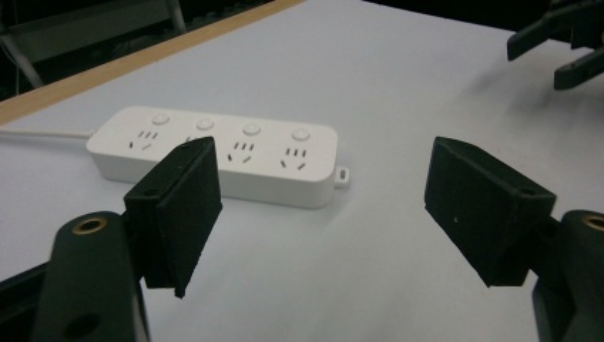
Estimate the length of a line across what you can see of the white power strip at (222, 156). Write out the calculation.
Actual span ≈ 21.4 cm
Opposite edges: (89, 142), (348, 170)
Span in pixels = √((348 − 89)² + (170 − 142)²) = 261 px
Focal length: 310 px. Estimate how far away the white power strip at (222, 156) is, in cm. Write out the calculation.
Depth = focal length × actual span / span in pixels = 310 × 21.4 / 261 = 25.4 cm
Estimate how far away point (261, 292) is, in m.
0.20
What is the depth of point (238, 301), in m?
0.19
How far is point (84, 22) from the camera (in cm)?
135.0
